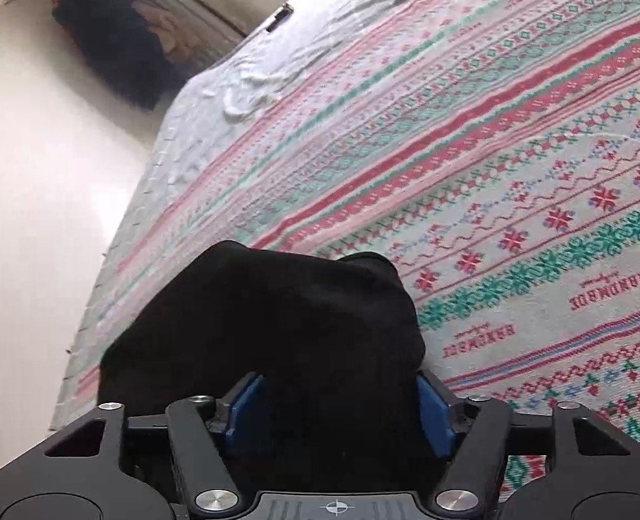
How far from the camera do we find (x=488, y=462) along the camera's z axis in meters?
0.07

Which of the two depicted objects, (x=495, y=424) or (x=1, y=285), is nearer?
(x=495, y=424)

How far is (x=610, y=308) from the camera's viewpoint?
14.1 cm

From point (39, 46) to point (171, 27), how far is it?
2.695 feet

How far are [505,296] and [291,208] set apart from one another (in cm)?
24.2

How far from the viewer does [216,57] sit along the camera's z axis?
7.175ft

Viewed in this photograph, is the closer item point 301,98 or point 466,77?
point 466,77

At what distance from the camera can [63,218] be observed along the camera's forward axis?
5.301 ft

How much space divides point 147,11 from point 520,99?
245.3 cm

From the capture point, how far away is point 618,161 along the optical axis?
16.7 centimetres

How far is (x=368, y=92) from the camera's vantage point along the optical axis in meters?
0.40

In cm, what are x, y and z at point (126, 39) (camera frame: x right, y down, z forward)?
(-109.1, -124.2, 186.8)

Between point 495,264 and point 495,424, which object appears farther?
point 495,264

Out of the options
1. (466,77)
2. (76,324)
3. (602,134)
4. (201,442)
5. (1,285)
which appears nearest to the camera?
(201,442)

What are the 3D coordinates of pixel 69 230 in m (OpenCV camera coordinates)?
(-1.147, -0.147, 1.625)

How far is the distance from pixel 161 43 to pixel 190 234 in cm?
202.2

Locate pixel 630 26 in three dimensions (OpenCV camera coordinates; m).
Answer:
(0.213, -0.169, 0.189)

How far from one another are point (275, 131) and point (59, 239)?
151.2 centimetres

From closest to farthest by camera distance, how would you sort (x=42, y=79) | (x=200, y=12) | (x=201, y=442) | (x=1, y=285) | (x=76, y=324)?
(x=201, y=442) → (x=1, y=285) → (x=76, y=324) → (x=42, y=79) → (x=200, y=12)

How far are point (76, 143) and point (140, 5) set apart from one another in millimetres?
906

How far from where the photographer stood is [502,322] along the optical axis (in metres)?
0.18

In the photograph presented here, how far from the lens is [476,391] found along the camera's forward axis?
171mm

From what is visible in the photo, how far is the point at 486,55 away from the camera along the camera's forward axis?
0.954 ft
